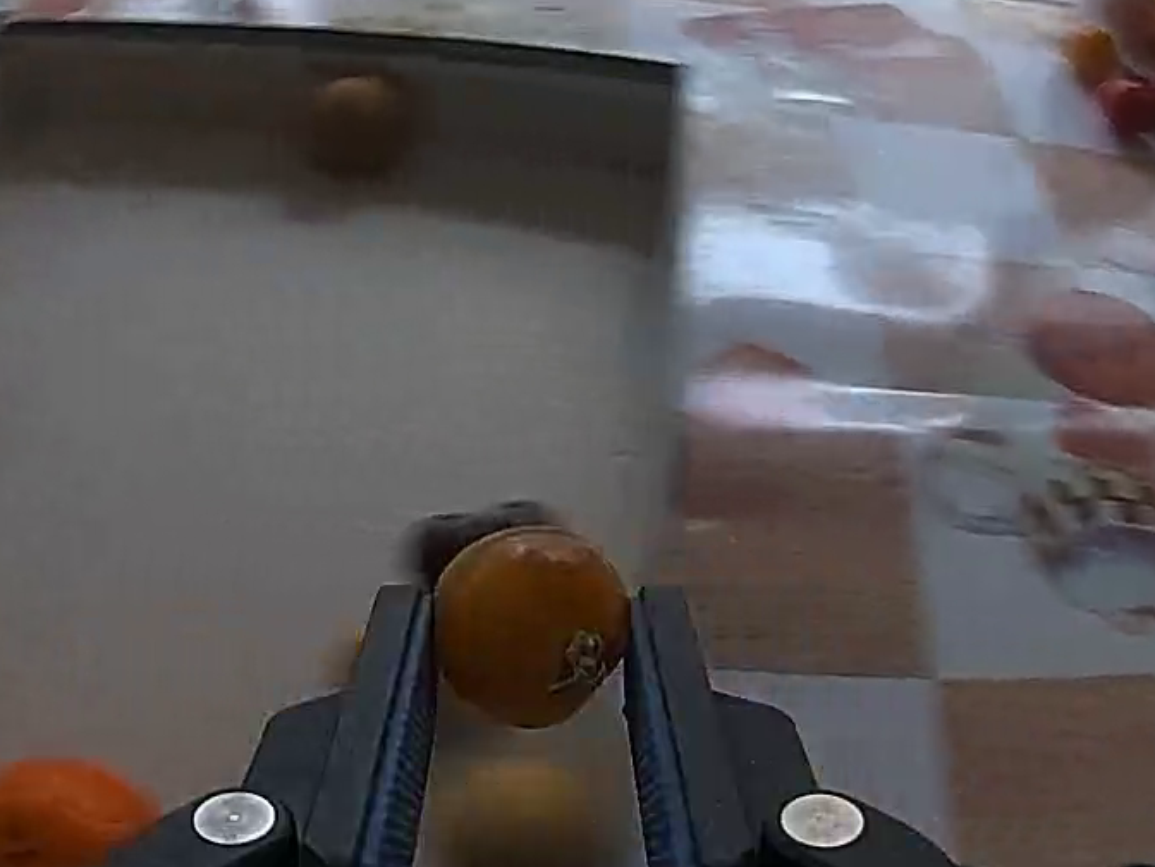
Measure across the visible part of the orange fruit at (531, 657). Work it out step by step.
Real size ~ 2.3 cm
Edge pixels: (531, 527), (531, 730)
Size in the image = 730 - 527 = 203 px
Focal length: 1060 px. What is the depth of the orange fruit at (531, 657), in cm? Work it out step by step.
Depth = focal length * real size / size in the image = 1060 * 2.3 / 203 = 12.0 cm
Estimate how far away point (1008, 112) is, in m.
0.329
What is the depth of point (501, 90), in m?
0.282
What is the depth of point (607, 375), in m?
0.242
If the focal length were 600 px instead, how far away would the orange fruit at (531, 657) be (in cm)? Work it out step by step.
Depth = focal length * real size / size in the image = 600 * 2.3 / 203 = 6.8 cm
